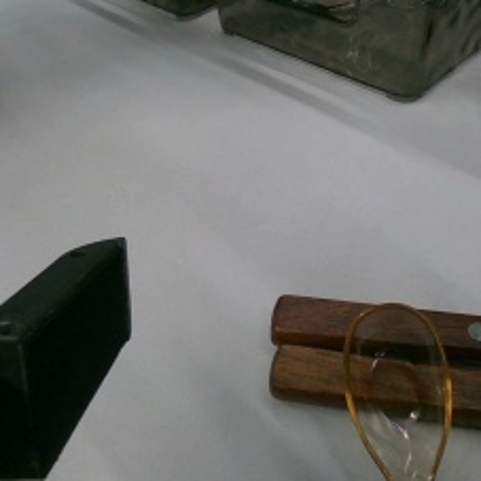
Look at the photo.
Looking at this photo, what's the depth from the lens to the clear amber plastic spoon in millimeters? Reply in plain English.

From where the picture was taken, the clear amber plastic spoon is about 130 mm away.

